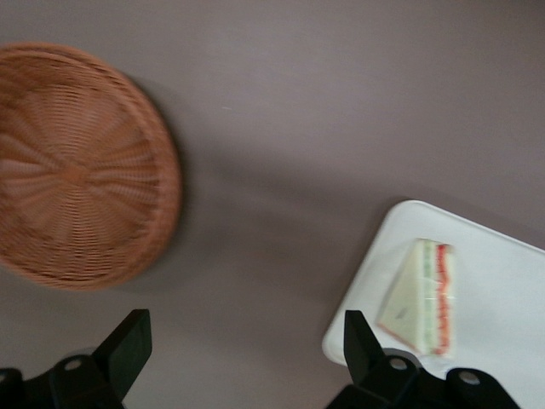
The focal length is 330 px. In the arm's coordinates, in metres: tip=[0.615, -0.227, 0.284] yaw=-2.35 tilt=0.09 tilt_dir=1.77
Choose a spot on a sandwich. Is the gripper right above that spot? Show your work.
Sandwich: pixel (419, 296)
Spot straight below the gripper: (275, 197)
Gap right in the picture ≈ 0.177 m
Gap up in the picture ≈ -0.114 m
Picture right, in the arm's axes = (cos(yaw), sin(yaw)) = (cos(-2.35), sin(-2.35)) = (-0.703, -0.711)
Picture up, in the arm's axes = (-sin(yaw), cos(yaw)) = (0.711, -0.703)
Move = gap right × picture right + gap up × picture up = 0.177 × (-0.703, -0.711) + (-0.114) × (0.711, -0.703) = (-0.205, -0.046) m
Goal = tip + move = (0.615, -0.227) + (-0.205, -0.046) = (0.410, -0.273) m
Length of the move = √((-0.205)² + (-0.046)²) = 0.210 m
Lined up (within 0.02 m)? 0.210 ≥ 0.02, so no
